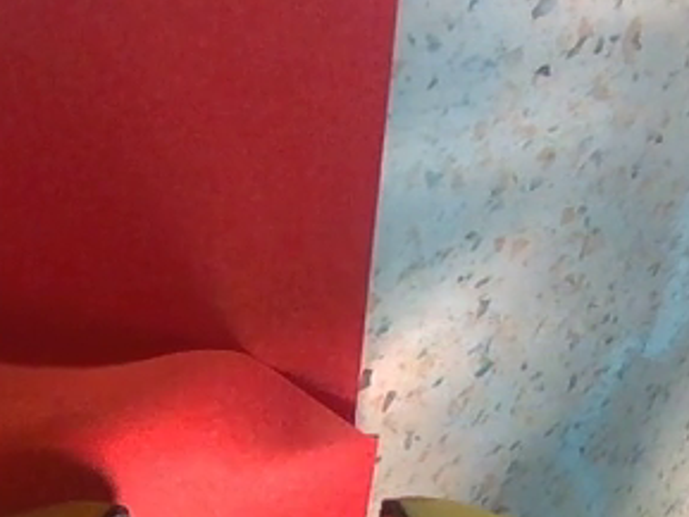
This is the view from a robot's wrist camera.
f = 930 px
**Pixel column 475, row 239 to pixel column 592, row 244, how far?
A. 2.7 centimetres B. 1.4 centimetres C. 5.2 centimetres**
A.

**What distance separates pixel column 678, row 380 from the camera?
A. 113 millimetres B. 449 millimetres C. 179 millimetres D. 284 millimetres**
C.

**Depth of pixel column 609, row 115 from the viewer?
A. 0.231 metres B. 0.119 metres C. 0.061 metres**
B.

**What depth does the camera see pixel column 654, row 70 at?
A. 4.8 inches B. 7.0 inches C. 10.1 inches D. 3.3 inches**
A.

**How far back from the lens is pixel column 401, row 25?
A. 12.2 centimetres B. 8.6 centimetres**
B.

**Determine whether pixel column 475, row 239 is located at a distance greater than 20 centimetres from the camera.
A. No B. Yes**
A.

